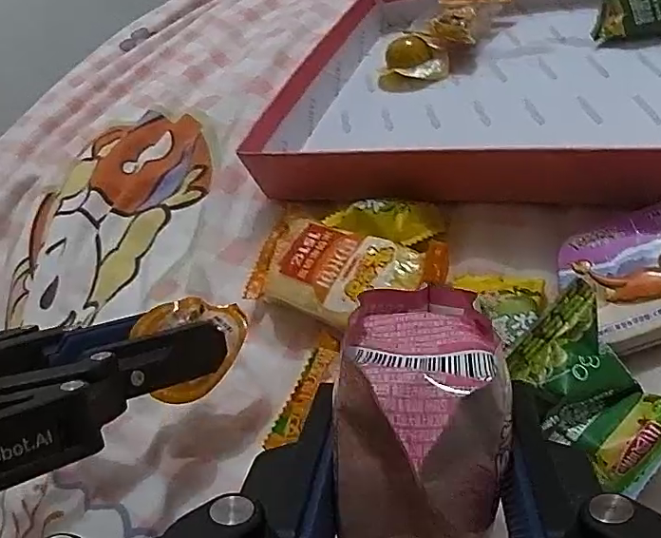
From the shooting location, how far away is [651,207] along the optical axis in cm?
18.0

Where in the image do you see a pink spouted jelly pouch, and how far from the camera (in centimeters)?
(424, 438), 8.5 centimeters

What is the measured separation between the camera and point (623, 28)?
0.247 metres

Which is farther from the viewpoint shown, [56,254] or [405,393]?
[56,254]

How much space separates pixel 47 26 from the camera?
1.535 meters

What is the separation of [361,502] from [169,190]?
0.315 meters

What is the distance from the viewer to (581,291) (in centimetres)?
16.3

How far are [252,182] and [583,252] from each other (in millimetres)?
198

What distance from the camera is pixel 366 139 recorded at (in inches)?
11.75

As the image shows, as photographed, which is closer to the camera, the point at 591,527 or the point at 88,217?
the point at 591,527

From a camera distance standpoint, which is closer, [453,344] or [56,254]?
[453,344]

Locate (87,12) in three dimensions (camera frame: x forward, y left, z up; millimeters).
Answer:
(1625, 803, 792)

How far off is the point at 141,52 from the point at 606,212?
565 millimetres

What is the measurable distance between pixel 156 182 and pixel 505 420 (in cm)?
33.3

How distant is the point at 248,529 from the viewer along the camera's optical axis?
0.075 meters

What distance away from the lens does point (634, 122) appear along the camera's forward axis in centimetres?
21.9

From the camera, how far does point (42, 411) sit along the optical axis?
0.132m

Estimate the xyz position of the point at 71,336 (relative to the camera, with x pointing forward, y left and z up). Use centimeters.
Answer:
(20.5, 9.9, -2.5)

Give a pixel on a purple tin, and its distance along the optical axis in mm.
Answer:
[648,272], 169 mm
